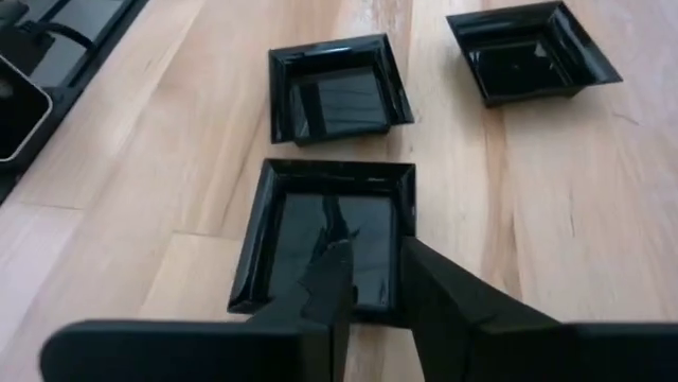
Give the depth of the point at (107, 293) relative to the camera. Spell it out.
Fourteen centimetres

Give the depth of the point at (484, 174) relative to the camera. Spell it out.
Fifteen centimetres

Give the depth of the point at (65, 294) relative to the camera. Spell it out.
Fourteen centimetres

Give the depth of the point at (203, 204) relative to the camera. Spell it out.
Fifteen centimetres

